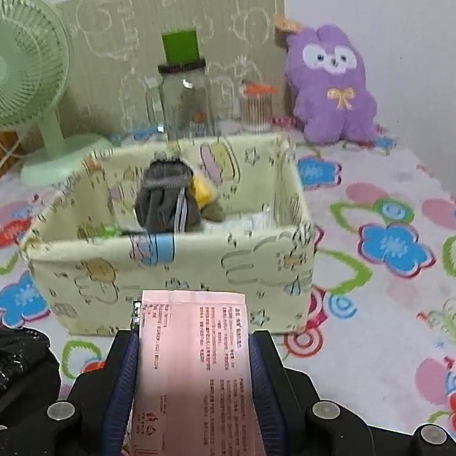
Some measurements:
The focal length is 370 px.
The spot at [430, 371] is 0.0cm above the table.
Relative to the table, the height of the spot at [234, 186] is 5.2cm.
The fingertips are 11.3cm off the table.
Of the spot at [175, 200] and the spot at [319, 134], the spot at [319, 134] is lower.
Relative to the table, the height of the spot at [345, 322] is 0.0cm.
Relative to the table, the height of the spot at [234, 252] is 8.7cm.
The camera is 22.1cm above the table.
